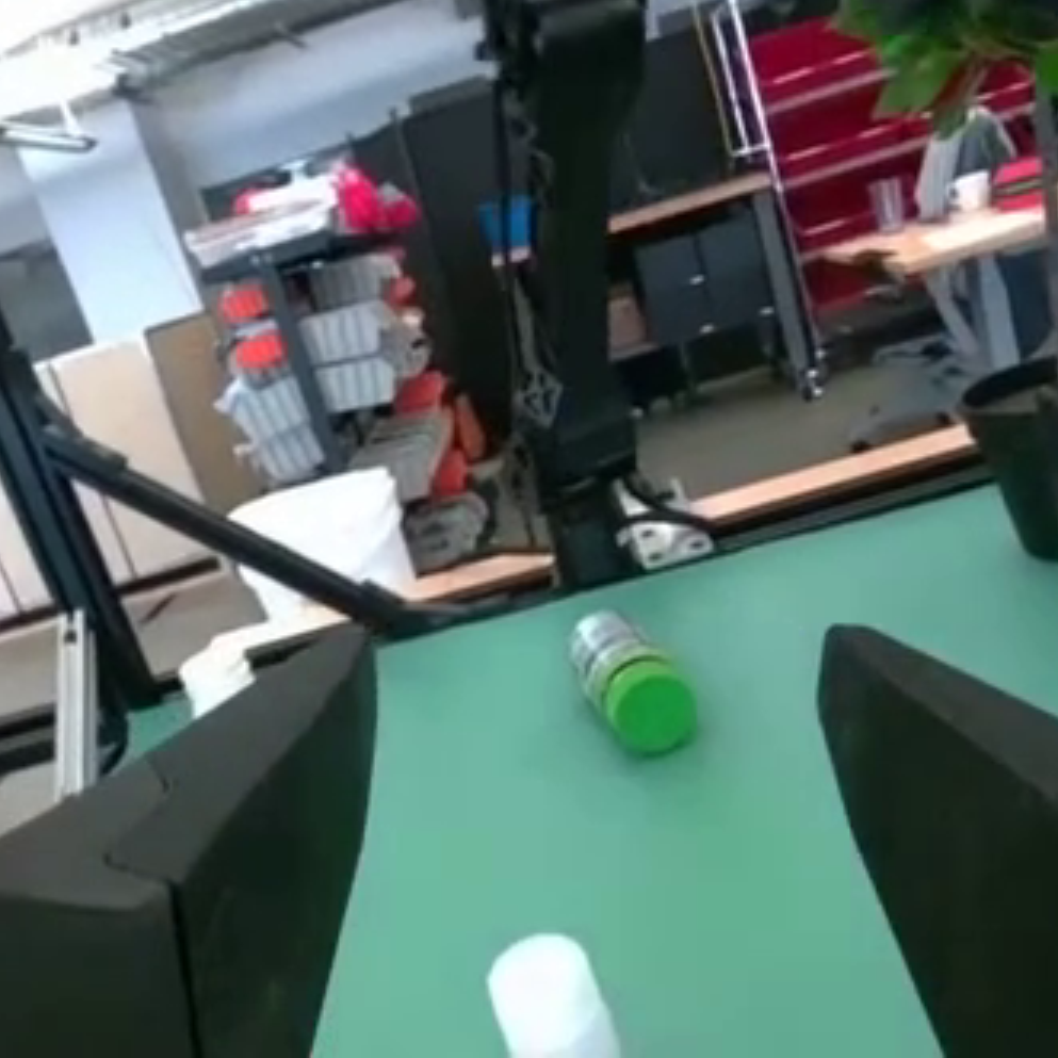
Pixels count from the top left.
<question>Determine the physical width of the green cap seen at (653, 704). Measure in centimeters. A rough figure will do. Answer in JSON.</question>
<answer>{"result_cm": 4}</answer>
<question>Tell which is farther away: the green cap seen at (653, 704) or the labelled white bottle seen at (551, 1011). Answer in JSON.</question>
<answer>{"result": "green cap"}</answer>
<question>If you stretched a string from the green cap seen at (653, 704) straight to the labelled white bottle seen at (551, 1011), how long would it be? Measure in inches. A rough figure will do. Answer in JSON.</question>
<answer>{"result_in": 9}</answer>
